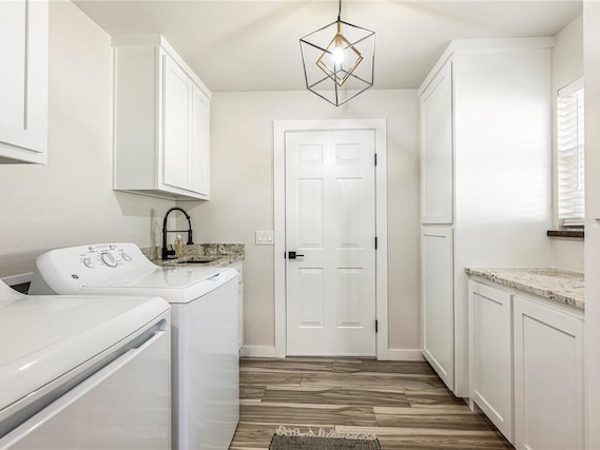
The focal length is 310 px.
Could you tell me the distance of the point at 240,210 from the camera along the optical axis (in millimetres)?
2840

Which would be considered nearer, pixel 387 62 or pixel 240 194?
pixel 387 62

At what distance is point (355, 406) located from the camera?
2.02 meters

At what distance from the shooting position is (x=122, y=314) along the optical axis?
876 millimetres

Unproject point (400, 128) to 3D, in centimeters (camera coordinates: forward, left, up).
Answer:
(272, -88, 85)

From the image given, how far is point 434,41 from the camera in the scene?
6.59ft

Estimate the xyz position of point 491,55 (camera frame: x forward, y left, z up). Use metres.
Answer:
(1.97, -1.23, 1.09)

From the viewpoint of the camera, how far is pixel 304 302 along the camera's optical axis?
2.79 m

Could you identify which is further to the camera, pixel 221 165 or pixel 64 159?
pixel 221 165

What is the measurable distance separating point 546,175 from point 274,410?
227 centimetres

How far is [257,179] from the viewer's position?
2828mm

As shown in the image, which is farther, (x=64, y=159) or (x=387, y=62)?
(x=387, y=62)

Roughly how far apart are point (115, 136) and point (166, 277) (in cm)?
116

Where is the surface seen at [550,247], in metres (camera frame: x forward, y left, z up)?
(1.90, -1.57, -0.14)

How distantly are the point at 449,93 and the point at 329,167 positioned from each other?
1.10m

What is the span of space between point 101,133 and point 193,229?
43.8 inches

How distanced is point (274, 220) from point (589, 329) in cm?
219

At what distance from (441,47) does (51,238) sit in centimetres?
257

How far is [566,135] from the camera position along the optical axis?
183 cm

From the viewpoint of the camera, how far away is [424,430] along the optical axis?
5.79ft

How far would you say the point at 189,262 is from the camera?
8.06 ft

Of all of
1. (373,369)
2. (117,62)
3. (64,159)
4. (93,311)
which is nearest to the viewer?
(93,311)

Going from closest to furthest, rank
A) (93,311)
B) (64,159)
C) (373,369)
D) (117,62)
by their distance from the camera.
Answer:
(93,311), (64,159), (117,62), (373,369)
